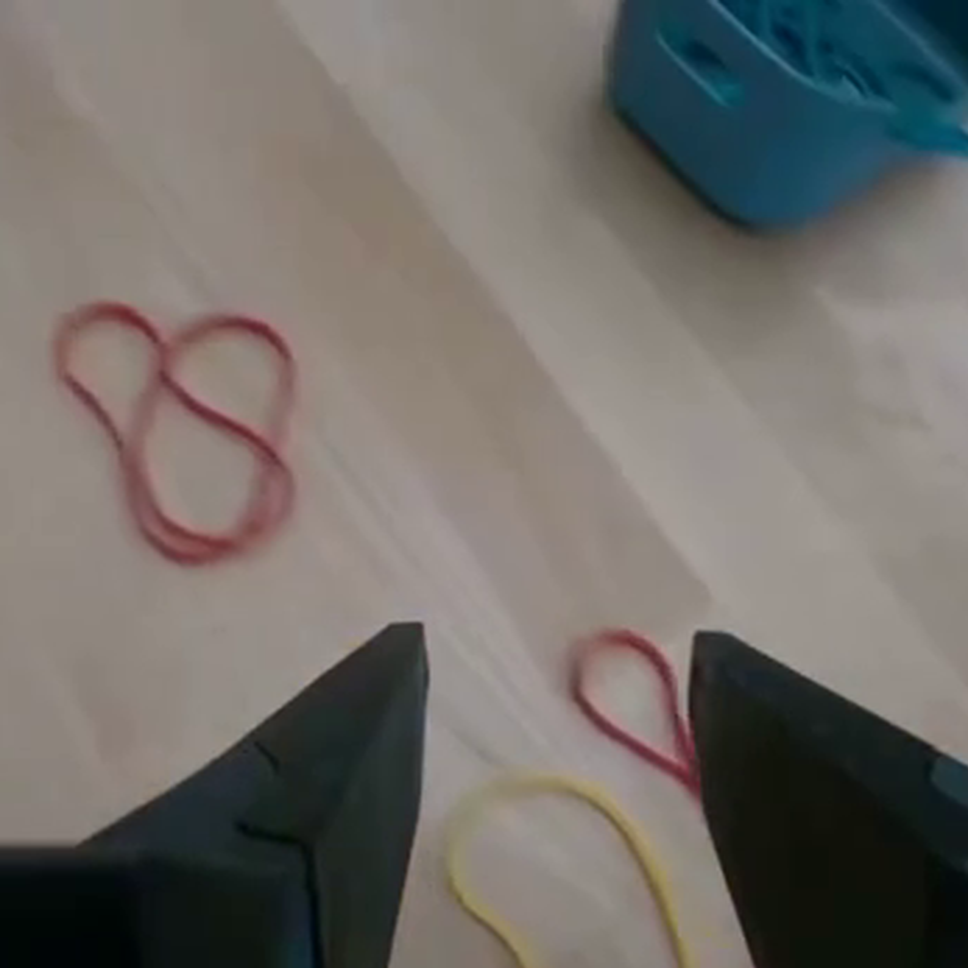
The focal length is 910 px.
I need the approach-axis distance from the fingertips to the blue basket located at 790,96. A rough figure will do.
16 cm.
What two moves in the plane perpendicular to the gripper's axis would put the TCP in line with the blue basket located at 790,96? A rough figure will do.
Right 7 cm, up 7 cm.
